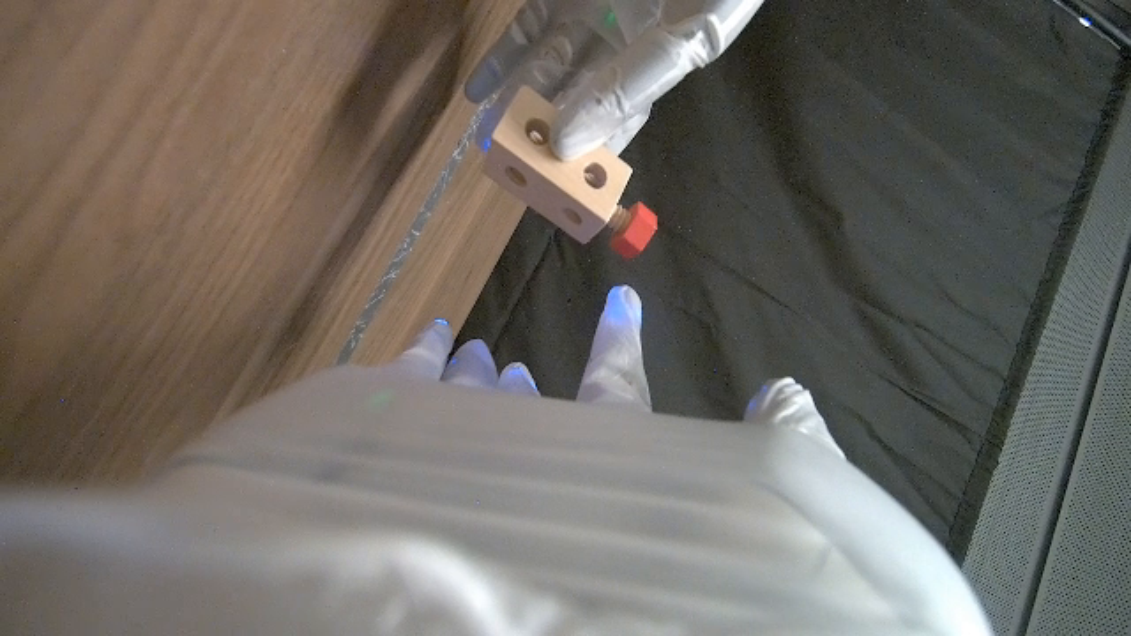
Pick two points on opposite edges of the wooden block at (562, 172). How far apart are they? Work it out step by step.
True span ≈ 6.0 cm
Edge pixels: (498, 124), (614, 211)
Apparent span = √((614 − 498)² + (211 − 124)²) = 145 px
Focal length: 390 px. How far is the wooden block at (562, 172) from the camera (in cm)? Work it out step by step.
Distance = focal length × true span ÷ apparent span = 390 × 6.0 ÷ 145 = 16.1 cm
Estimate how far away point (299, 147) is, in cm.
17.7
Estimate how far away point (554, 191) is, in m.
0.175
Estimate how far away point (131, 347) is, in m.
0.150
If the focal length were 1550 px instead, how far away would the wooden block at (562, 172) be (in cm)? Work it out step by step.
Distance = focal length × true span ÷ apparent span = 1550 × 6.0 ÷ 145 = 64.1 cm
